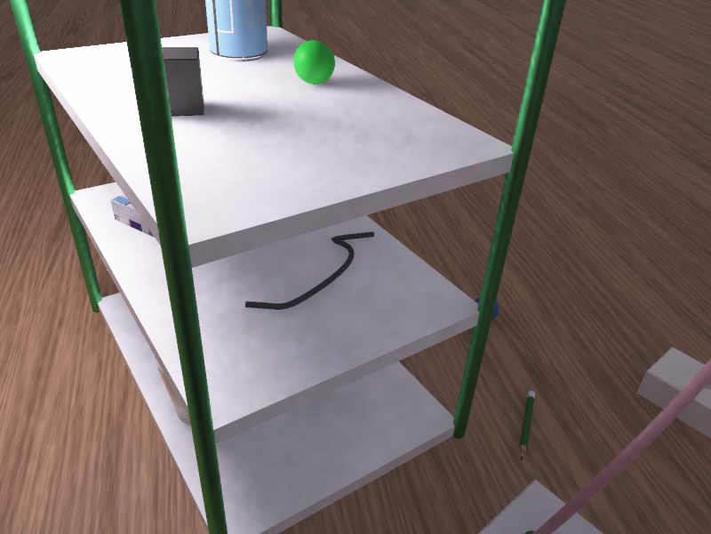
**depth of the point at column 184, row 21
Answer in a sentence.**
The depth is 222.4 cm.

**I need to know which is nearer the camera, the block seen at column 184, row 80 or the point at column 303, row 462. Answer in a sentence.**
The block seen at column 184, row 80 is closer to the camera.

**Find the depth of the point at column 163, row 315. Answer in a sentence.**
It's roughly 58.8 cm from the lens.

**How far is the ball seen at column 314, row 62 from where the picture was taken? Tell me briefly.**
Depth: 60.1 cm.

**Roughly how far is the pen seen at column 526, row 423 from the block seen at column 184, row 80 in the actual scene? Tell me briefly.**
About 54.8 cm.

